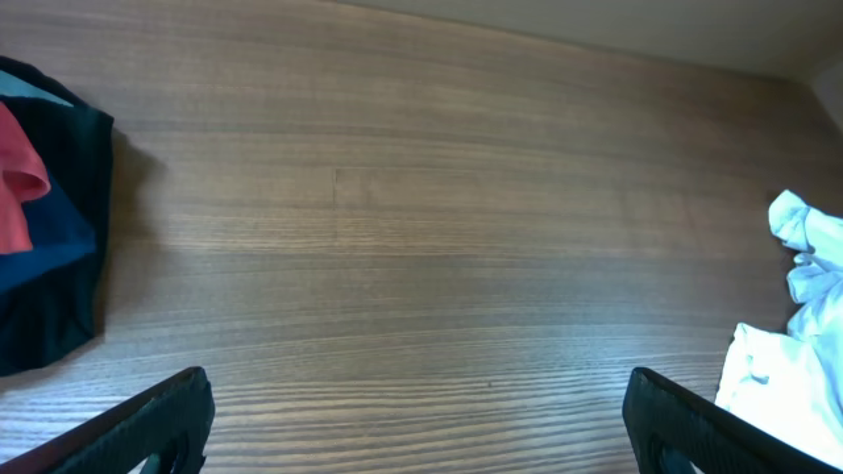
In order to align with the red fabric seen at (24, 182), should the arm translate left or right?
Left, no doubt.
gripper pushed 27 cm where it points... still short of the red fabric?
Nope
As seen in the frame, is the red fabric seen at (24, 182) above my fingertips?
Yep.
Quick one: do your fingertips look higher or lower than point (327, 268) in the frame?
In the frame, the fingertips appear lower than point (327, 268).
